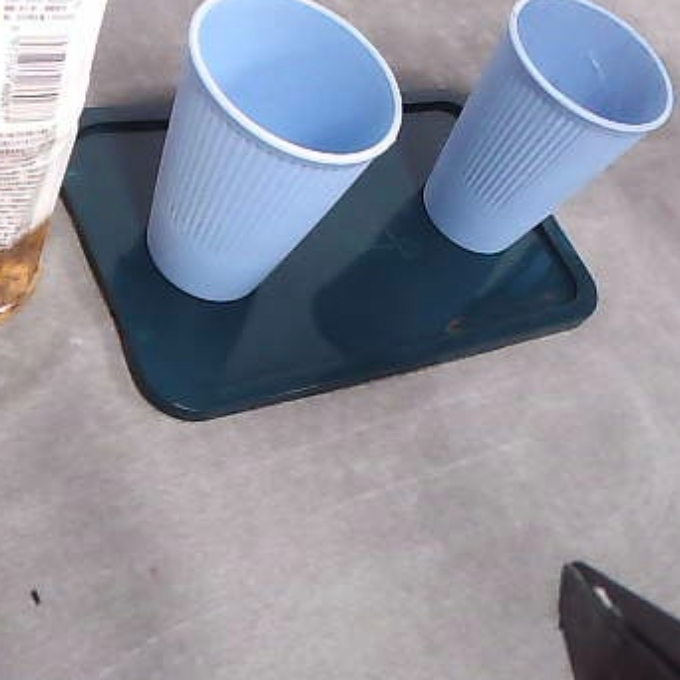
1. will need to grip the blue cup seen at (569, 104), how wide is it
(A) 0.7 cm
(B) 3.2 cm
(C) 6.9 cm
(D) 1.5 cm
C
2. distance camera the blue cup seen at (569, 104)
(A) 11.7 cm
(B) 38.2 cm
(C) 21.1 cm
B
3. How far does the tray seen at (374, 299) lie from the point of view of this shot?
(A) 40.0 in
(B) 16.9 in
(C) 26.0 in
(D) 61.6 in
B
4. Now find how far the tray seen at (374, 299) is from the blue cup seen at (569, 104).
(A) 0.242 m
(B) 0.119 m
B
